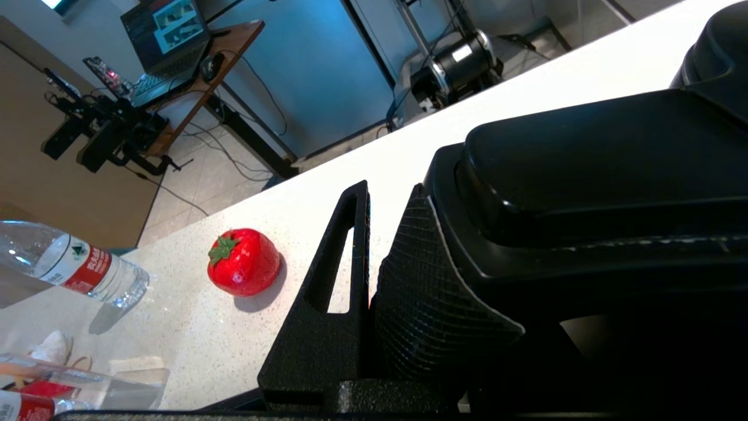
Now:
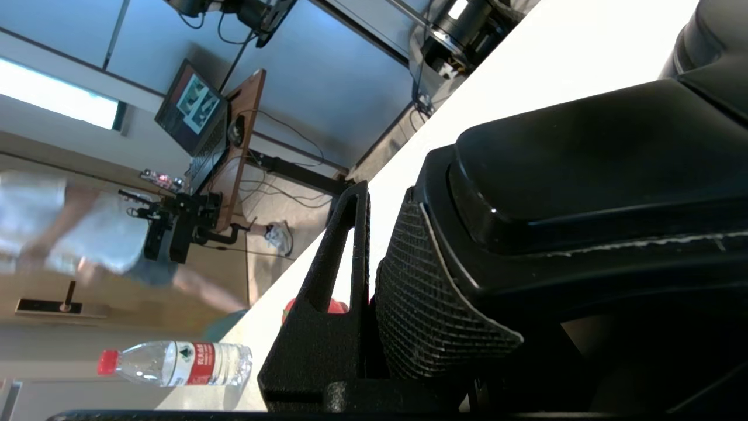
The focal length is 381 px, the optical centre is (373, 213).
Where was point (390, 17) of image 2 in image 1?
[395, 37]
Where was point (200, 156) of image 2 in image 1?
[157, 76]
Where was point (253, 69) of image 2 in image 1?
[251, 18]
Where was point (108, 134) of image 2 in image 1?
[49, 14]
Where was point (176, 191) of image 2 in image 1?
[121, 95]
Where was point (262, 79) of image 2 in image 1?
[257, 30]
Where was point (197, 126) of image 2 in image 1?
[166, 45]
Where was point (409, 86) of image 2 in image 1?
[387, 106]
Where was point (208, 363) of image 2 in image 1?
[99, 271]
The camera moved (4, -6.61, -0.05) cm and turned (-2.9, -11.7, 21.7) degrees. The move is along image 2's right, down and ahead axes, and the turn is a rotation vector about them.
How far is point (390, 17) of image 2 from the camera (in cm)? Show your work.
Same point in image 1: (395, 37)
Lens distortion: small
Without the rotation = (395, 37) rotated by (2.9, 11.7, -21.7) degrees = (400, 0)
Disparity in y = 0 - 17 = -17 px
Pixels from centre = 0 - 213 = -213 px
Depth = (focal length * move down - pixels from centre * move ahead) / disparity = (381 * (-6.61) - (-213) * (-0.05)) / (-17) = (-2518.41 - 10.65) / (-17) = -2529.06 / (-17) = 148.8 cm
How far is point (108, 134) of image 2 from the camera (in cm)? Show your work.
Same point in image 1: (49, 14)
Lens distortion: small
Without the rotation = (49, 14) rotated by (2.9, 11.7, -21.7) degrees = (115, 125)
Disparity in y = 125 - 134 = -9 px, too small to triangulate
Estimated depth ~ 273.4 cm
